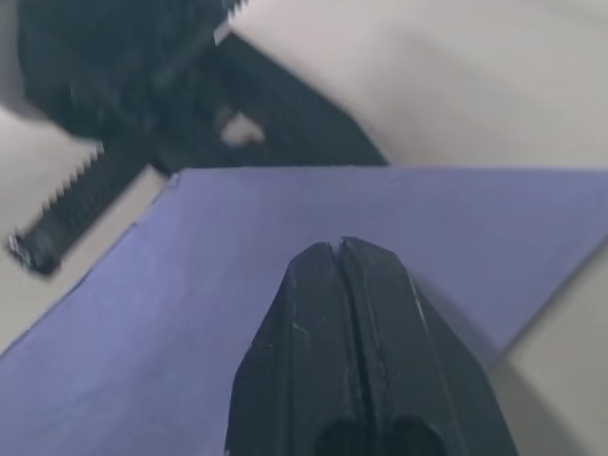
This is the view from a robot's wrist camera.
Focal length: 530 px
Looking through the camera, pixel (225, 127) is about 12.8 cm away.
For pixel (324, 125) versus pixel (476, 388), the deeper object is pixel (324, 125).
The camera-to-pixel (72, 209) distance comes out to 11.4 cm.
